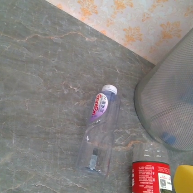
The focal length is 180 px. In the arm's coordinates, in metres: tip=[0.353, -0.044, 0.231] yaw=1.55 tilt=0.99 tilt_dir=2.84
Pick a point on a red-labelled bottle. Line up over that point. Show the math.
Red-labelled bottle: at (149, 184)
Where the gripper would land: (31, 191)
Error right in the image ≈ 0.180 m
Error up in the image ≈ 0.011 m
Image right, in the arm's axes = (cos(yaw), sin(yaw)) = (cos(1.55), sin(1.55)) = (0.021, 1.000)
Image up, in the arm's axes = (-sin(yaw), cos(yaw)) = (-1.000, 0.021)
Move = error right × image right + error up × image up = 0.180 × (0.021, 1.000) + 0.011 × (-1.000, 0.021) = (-0.007, 0.180) m
Goal = tip + move = (0.353, -0.044) + (-0.007, 0.180) = (0.346, 0.136) m
Distance to move = √((-0.007)² + 0.180²) = 0.180 m
Lined up before the move (within 0.02 m)? 0.180 ≥ 0.02, so no
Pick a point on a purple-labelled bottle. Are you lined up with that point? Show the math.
Purple-labelled bottle: at (99, 130)
Where the gripper would land: (31, 191)
Error right in the image ≈ 0.116 m
Error up in the image ≈ 0.113 m
Image right, in the arm's axes = (cos(yaw), sin(yaw)) = (cos(1.55), sin(1.55)) = (0.021, 1.000)
Image up, in the arm's axes = (-sin(yaw), cos(yaw)) = (-1.000, 0.021)
Move = error right × image right + error up × image up = 0.116 × (0.021, 1.000) + 0.113 × (-1.000, 0.021) = (-0.111, 0.118) m
Goal = tip + move = (0.353, -0.044) + (-0.111, 0.118) = (0.242, 0.074) m
Distance to move = √((-0.111)² + 0.118²) = 0.162 m
Lined up (within 0.02 m)? 0.162 ≥ 0.02, so no
